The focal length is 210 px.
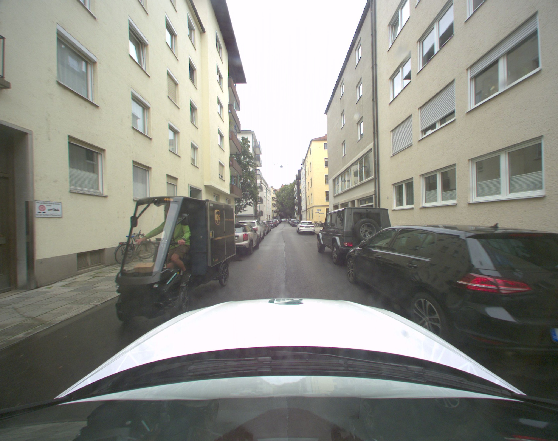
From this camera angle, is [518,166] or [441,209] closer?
[518,166]

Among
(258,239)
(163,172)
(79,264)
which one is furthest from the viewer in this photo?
(258,239)

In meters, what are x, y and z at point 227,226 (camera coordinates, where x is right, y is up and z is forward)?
(-1.39, -0.18, 5.22)

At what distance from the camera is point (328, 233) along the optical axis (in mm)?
8677

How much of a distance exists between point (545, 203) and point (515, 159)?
2529mm

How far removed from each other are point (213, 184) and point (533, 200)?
16317 mm

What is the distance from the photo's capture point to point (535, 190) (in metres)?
4.83

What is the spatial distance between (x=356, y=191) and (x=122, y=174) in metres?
14.5

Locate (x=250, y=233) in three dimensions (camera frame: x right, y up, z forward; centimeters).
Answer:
(-153, -66, 991)

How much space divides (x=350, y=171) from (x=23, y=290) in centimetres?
1829

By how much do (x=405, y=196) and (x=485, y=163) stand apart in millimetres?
3575

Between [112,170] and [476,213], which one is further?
[112,170]

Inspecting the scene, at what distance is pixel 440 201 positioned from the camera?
25.5ft

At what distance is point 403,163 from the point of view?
9886mm

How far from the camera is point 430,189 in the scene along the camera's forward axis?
895 cm

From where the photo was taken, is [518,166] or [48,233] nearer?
[48,233]

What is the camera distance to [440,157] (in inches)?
299

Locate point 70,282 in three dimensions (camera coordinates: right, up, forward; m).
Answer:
(-5.36, -1.58, 5.27)

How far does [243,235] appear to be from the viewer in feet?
30.7

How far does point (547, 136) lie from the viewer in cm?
453

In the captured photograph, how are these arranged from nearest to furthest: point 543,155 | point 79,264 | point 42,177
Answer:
point 543,155 → point 42,177 → point 79,264

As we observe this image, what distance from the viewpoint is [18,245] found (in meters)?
4.83

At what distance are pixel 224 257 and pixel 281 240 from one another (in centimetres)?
1057
